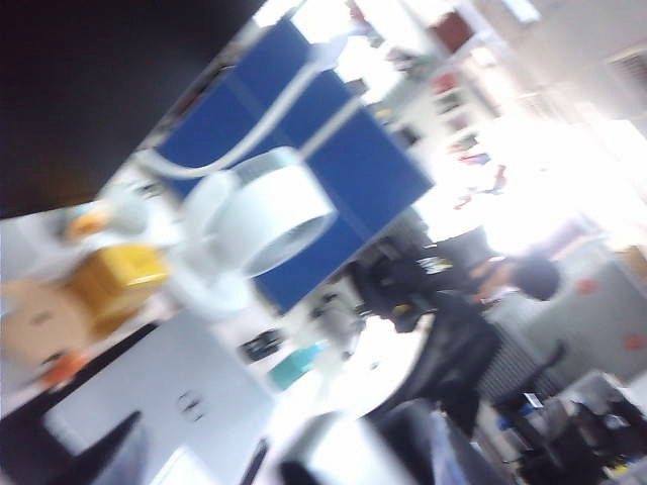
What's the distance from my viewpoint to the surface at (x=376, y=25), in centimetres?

approximately 365.6 cm

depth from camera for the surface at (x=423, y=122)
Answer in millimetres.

approximately 4071 mm

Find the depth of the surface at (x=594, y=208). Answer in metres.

approximately 3.811 m

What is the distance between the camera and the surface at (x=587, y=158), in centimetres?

approximately 382.9 cm

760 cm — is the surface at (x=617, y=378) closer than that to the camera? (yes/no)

yes

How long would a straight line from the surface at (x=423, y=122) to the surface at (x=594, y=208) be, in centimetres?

approximately 159.4 cm

